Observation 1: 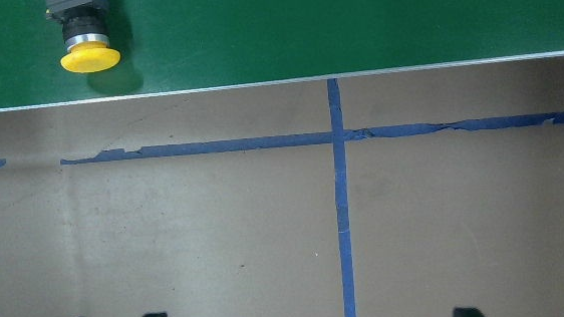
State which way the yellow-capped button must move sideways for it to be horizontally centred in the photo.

Right.

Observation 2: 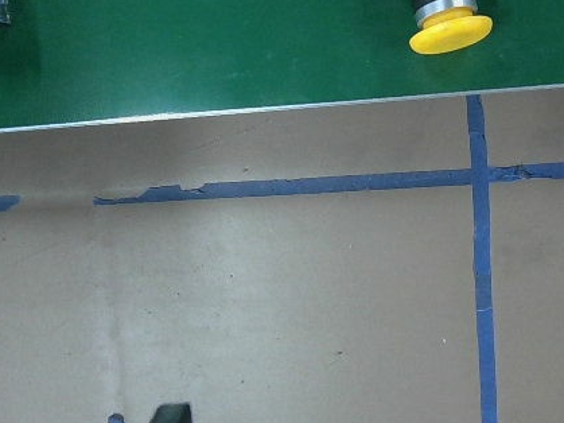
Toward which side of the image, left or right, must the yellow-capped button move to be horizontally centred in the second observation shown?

Left.

